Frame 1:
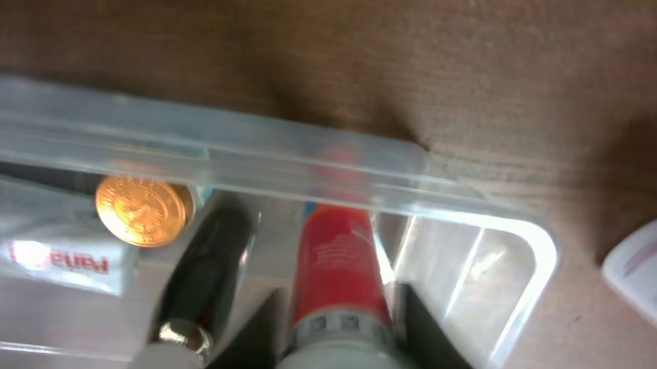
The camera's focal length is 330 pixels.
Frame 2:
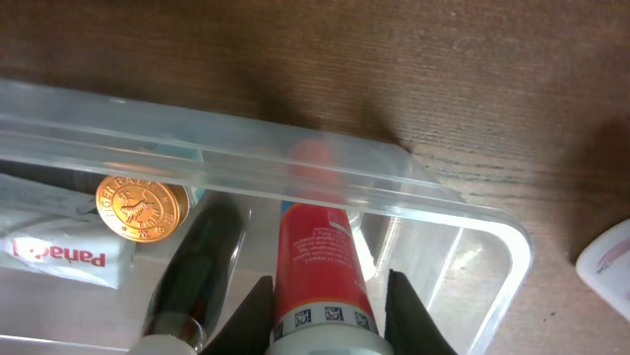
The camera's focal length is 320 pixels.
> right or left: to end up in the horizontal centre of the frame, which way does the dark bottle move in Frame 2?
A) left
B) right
B)
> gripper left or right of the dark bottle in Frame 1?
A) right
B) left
A)
